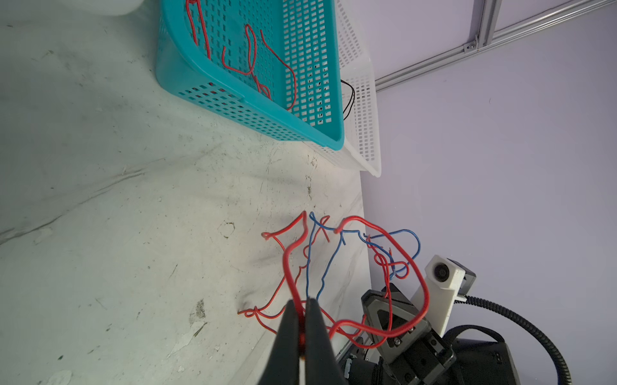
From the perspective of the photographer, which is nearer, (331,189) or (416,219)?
(331,189)

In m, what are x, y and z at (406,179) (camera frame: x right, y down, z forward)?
(0.351, -0.032, 0.733)

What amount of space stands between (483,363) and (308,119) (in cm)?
38.3

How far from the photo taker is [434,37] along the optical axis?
62.0 cm

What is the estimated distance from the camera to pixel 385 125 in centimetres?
78.8

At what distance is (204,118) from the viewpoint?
0.26 metres

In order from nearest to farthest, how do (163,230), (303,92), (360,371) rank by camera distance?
(163,230)
(303,92)
(360,371)

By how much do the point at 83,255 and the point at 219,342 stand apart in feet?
0.52

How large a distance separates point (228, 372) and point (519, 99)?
2.860 ft

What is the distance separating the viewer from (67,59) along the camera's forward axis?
0.17 m

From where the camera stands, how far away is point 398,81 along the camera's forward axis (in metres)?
0.76

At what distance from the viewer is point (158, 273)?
0.20m

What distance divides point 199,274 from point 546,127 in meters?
0.84

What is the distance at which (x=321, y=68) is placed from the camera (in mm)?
362

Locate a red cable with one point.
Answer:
[286,264]

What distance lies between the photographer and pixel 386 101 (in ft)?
2.59

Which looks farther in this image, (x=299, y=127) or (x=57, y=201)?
(x=299, y=127)

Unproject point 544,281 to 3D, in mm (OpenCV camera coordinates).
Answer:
(605, 216, 543)
